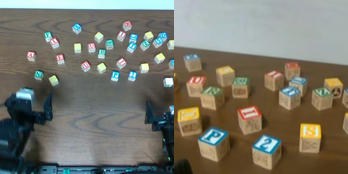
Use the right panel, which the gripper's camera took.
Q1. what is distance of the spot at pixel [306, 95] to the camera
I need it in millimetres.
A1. 456

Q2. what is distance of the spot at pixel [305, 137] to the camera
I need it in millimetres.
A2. 305

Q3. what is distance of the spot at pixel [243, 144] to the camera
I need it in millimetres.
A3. 343

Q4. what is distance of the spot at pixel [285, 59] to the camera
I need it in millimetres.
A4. 626

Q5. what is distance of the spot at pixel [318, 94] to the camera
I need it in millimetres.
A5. 403

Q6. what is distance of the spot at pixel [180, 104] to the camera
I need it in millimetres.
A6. 446

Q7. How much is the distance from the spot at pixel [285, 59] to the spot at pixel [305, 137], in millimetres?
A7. 354

